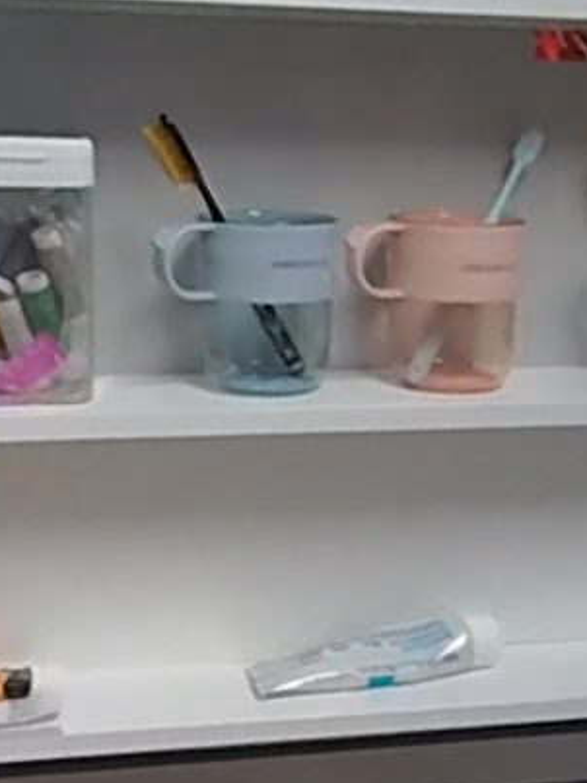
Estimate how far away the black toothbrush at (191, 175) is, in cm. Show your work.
Edges: (151, 122), (303, 369)
Physical size across the view ≈ 16.9 cm
Size in pixels = sqrt((303 - 151)^2 + (369 - 122)^2) = 290 px
Focal length ≈ 1220 px
Distance = focal length * physical size / size in pixels = 1220 * 16.9 / 290 = 71.1 cm
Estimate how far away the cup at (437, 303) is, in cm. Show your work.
Edges: (435, 211), (435, 392)
Physical size across the view ≈ 11.1 cm
Size in pixels = 392 - 211 = 181 px
Distance = focal length * physical size / size in pixels = 1220 * 11.1 / 181 = 74.8 cm
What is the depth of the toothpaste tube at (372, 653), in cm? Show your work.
Edges: (247, 682), (499, 633)
Physical size across the view ≈ 16.5 cm
Size in pixels = sqrt((499 - 247)^2 + (682 - 633)^2) = 257 px
Distance = focal length * physical size / size in pixels = 1220 * 16.5 / 257 = 78.3 cm
